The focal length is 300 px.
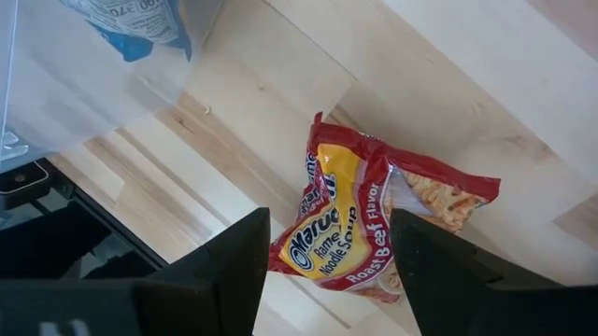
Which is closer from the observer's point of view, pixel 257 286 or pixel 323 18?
pixel 257 286

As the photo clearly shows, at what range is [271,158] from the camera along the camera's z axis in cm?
23.9

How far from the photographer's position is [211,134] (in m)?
0.248

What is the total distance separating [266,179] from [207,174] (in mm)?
56

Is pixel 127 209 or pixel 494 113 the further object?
pixel 127 209

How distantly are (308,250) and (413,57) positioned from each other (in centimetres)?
13.2

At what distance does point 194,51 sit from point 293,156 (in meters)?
0.107

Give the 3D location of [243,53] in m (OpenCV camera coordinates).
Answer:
(-0.042, -0.082, 0.213)

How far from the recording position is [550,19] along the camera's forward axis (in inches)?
6.06

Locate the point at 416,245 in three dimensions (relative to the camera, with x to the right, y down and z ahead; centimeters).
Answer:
(3.2, 2.1, 8.5)

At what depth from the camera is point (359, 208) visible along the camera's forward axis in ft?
0.544

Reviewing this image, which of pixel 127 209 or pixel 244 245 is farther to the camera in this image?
pixel 127 209

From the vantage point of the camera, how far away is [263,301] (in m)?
0.308

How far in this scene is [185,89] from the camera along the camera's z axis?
238mm

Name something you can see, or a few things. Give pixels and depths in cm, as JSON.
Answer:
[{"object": "beef packet", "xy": [359, 219], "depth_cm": 16.8}]

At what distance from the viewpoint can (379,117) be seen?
20.0 centimetres

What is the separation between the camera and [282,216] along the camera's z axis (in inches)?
10.15

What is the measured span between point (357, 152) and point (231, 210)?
15.4 centimetres
